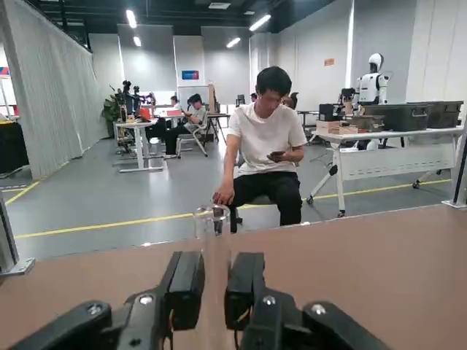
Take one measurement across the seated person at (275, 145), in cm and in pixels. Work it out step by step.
Actual size ≈ 47.9 cm
Edges: (225, 142), (304, 147)
Size in pixels = √((304 - 225)² + (147 - 142)²) = 79 px
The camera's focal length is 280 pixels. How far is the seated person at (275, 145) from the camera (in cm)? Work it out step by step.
Depth = focal length · actual size / size in pixels = 280 · 47.9 / 79 = 169.8 cm
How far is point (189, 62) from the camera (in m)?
6.444
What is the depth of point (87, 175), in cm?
422.0
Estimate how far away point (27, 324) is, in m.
0.414
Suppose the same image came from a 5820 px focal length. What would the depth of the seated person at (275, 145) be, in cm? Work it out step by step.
Depth = focal length · actual size / size in pixels = 5820 · 47.9 / 79 = 3528.8 cm
